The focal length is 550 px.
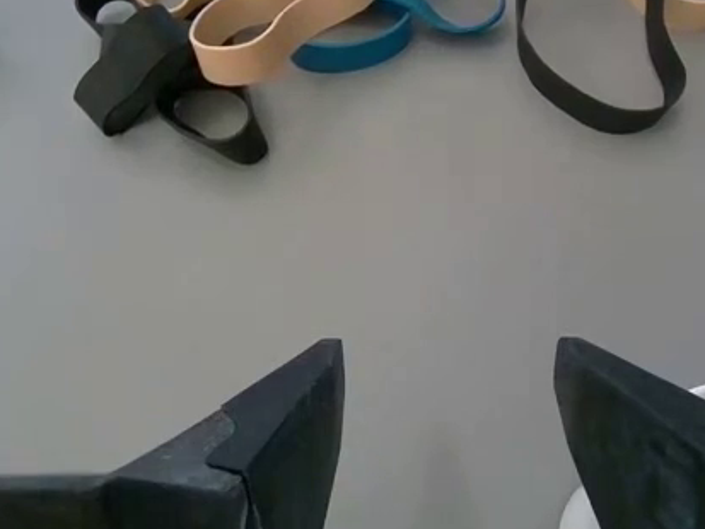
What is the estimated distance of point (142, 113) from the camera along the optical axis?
0.24 meters

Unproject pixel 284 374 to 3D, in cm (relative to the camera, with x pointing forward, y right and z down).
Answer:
(8.9, -1.1, 1.8)

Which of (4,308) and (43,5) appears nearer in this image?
(4,308)

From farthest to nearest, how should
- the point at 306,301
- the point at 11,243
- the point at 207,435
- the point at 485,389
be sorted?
the point at 11,243 > the point at 306,301 > the point at 485,389 > the point at 207,435

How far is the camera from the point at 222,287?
0.672ft

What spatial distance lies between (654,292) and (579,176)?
53 millimetres

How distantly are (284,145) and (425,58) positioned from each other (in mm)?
74

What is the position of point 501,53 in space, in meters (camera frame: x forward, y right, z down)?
(0.239, 0.066, -0.093)

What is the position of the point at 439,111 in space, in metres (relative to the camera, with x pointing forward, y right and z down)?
(0.229, 0.037, -0.064)

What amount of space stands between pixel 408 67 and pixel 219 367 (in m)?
0.15

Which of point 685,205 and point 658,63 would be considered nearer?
point 685,205

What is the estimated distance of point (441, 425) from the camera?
0.18m

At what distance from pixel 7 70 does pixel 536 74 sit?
235 millimetres

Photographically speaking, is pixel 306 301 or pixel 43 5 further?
pixel 43 5

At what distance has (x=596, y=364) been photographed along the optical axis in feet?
0.29

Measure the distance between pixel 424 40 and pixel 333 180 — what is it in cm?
8.3

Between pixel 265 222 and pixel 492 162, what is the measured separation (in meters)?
0.09

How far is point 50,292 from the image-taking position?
8.31 inches

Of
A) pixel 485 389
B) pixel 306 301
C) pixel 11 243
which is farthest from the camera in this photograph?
pixel 11 243

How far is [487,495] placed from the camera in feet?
0.54

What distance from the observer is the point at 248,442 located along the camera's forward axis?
66 mm

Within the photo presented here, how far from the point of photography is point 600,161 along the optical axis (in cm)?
21.1

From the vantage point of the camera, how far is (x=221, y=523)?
53mm
